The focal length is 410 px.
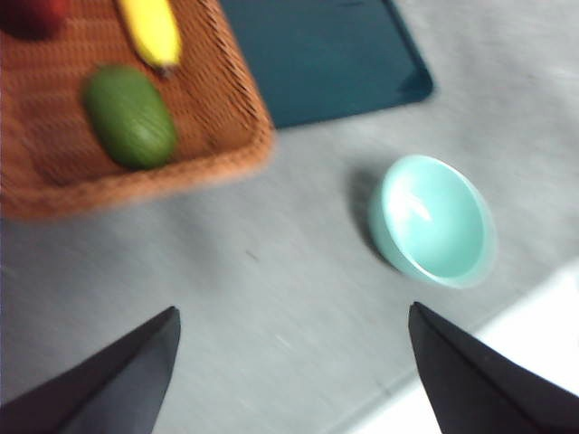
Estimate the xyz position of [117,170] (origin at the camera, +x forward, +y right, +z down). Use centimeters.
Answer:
(31.4, -13.6, -3.6)

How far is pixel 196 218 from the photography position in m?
0.34

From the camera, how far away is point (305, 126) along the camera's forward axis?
1.376 ft

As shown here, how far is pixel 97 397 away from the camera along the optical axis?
0.263 feet

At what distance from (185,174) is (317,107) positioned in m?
0.20

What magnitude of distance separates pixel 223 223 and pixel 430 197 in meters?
0.22

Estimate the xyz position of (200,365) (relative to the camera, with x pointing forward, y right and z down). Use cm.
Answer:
(30.8, -7.2, 11.1)

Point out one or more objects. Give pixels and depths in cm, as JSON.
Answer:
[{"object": "avocado", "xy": [131, 116], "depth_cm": 27.7}, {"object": "brown wicker basket", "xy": [244, 108], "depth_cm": 32.8}, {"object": "banana", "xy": [152, 30], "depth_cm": 32.7}, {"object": "teal bowl", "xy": [432, 220], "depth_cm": 43.8}]

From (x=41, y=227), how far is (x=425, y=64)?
18.33 inches

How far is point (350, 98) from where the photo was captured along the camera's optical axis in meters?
0.45

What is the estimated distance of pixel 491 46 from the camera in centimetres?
60.7

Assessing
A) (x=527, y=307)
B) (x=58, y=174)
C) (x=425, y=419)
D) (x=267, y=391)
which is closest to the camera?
(x=58, y=174)

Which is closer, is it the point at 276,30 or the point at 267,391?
the point at 267,391

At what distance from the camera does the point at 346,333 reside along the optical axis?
14.44 inches

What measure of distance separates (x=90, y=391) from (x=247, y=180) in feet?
0.99

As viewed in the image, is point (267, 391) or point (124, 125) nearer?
point (124, 125)

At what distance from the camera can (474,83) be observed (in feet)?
1.84

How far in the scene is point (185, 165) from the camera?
28.8cm
